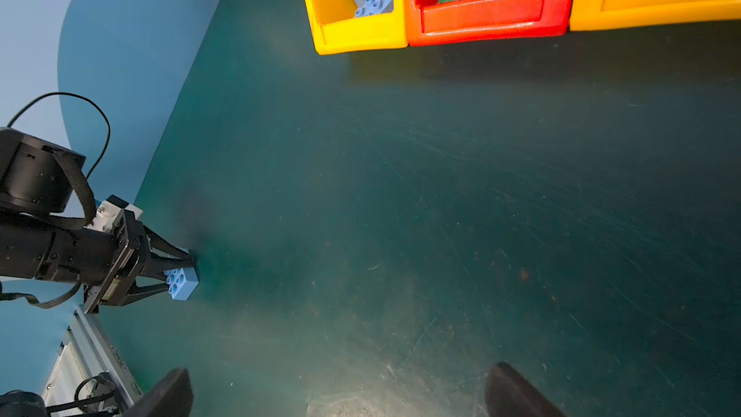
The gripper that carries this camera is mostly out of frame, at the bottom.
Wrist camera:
[request] To line the tool tip up with the yellow bin located at [341, 33], do you move up or down in the image? Tell me briefly.
[reply] It's up.
[request] What lateral correction lines the TCP up with the red bin located at [530, 12]? Tell me briefly.
[reply] Around 14.6 cm right.
[request] Does the TCP fall short of the studded blue brick located at [181, 277] after 63 cm along its heading? (Y/N)
[reply] N
[request] in my own camera frame should I move up or down so I'm pointing straight at the red bin located at [530, 12]
Tell me briefly.
[reply] Up, toward the red bin located at [530, 12].
[request] How much further along its pointing direction must the tool tip go to reach the level of the red bin located at [530, 12]? Tell me briefly.
[reply] 18.9 cm from the fingertips.
[request] How far must you still advance to be level with the yellow bin located at [341, 33]? Tell me briefly.
[reply] About 30.7 cm, forward only.
